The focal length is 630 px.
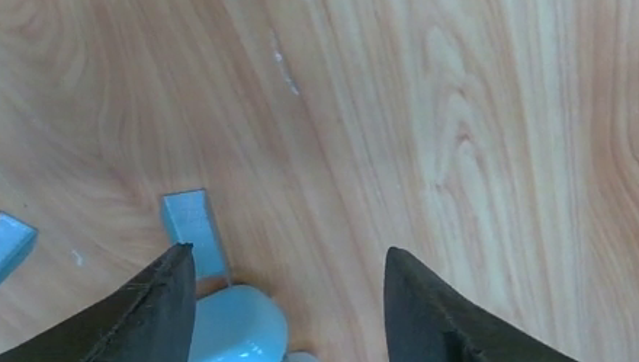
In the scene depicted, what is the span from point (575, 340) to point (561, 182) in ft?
0.28

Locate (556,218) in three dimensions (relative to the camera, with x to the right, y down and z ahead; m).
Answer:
(0.073, 0.012, 0.196)

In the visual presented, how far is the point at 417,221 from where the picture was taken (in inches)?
7.51

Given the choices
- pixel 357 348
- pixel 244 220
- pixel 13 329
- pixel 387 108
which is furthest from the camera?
pixel 357 348

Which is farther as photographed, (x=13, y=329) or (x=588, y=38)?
(x=13, y=329)

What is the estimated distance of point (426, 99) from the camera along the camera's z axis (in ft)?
0.53

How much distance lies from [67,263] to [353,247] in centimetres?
8.8

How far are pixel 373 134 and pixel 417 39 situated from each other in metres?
0.03

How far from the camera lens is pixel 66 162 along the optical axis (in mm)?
163

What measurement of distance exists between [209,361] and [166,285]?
0.08 meters

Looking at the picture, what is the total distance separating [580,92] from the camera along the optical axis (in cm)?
16.6

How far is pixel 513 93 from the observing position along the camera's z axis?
16.4 cm

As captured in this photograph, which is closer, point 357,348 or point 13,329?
point 13,329

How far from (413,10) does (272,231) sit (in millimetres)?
77

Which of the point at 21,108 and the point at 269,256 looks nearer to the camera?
the point at 21,108

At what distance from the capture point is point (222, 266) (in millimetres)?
193

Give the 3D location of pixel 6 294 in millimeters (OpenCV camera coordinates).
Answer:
(-99, 36, 194)

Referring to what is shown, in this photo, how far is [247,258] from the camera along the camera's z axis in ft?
0.64

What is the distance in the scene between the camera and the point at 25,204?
0.17 meters

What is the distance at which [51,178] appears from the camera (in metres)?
0.17

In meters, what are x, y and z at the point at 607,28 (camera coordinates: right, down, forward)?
(0.070, -0.037, 0.154)

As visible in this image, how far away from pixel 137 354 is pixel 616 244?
0.17m

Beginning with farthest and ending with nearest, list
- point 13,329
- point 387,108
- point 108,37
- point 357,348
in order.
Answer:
point 357,348
point 13,329
point 387,108
point 108,37
